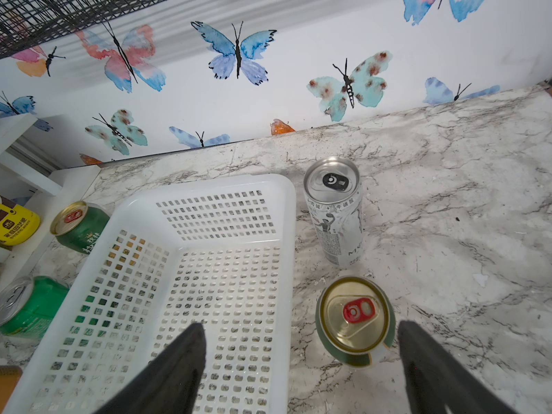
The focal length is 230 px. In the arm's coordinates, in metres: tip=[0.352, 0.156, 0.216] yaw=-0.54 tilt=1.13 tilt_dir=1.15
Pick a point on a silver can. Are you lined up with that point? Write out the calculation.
Silver can: pixel (332, 187)
Where the gripper would land if lowered vertically: (339, 374)
Gap right in the image ≈ 0.018 m (as if seen from straight overhead; perspective puts the point's pixel left of the landing spot)
Gap up in the image ≈ 0.125 m
Image right, in the arm's axes = (cos(yaw), sin(yaw)) = (cos(-0.54), sin(-0.54)) = (0.858, -0.514)
Image up, in the arm's axes = (-sin(yaw), cos(yaw)) = (0.514, 0.858)
Move = gap right × image right + gap up × image up = 0.018 × (0.858, -0.514) + 0.125 × (0.514, 0.858) = (0.080, 0.098) m
Target = tip + move = (0.352, 0.156) + (0.080, 0.098) = (0.432, 0.254) m
Length of the move = √(0.080² + 0.098²) = 0.127 m
Lined up (within 0.02 m)? 0.127 ≥ 0.02, so no
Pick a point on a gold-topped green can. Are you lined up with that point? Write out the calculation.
Gold-topped green can: pixel (355, 318)
Where the gripper would land if lowered vertically: (339, 374)
Gap right in the image ≈ 0.024 m
Gap up in the image ≈ 0.027 m
Image right, in the arm's axes = (cos(yaw), sin(yaw)) = (cos(-0.54), sin(-0.54)) = (0.858, -0.514)
Image up, in the arm's axes = (-sin(yaw), cos(yaw)) = (0.514, 0.858)
Move = gap right × image right + gap up × image up = 0.024 × (0.858, -0.514) + 0.027 × (0.514, 0.858) = (0.034, 0.011) m
Target = tip + move = (0.352, 0.156) + (0.034, 0.011) = (0.386, 0.167) m
Length of the move = √(0.034² + 0.011²) = 0.036 m
Lined up (within 0.02 m)? 0.036 ≥ 0.02, so no
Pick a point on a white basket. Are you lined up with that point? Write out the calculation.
White basket: pixel (192, 257)
Where the gripper would land if lowered vertically: (339, 374)
Gap right in the image ≈ -0.221 m
Gap up in the image ≈ 0.145 m
Image right, in the arm's axes = (cos(yaw), sin(yaw)) = (cos(-0.54), sin(-0.54)) = (0.858, -0.514)
Image up, in the arm's axes = (-sin(yaw), cos(yaw)) = (0.514, 0.858)
Move = gap right × image right + gap up × image up = -0.221 × (0.858, -0.514) + 0.145 × (0.514, 0.858) = (-0.115, 0.238) m
Target = tip + move = (0.352, 0.156) + (-0.115, 0.238) = (0.237, 0.394) m
Length of the move = √((-0.115)² + 0.238²) = 0.264 m
Lined up (within 0.02 m)? 0.264 ≥ 0.02, so no
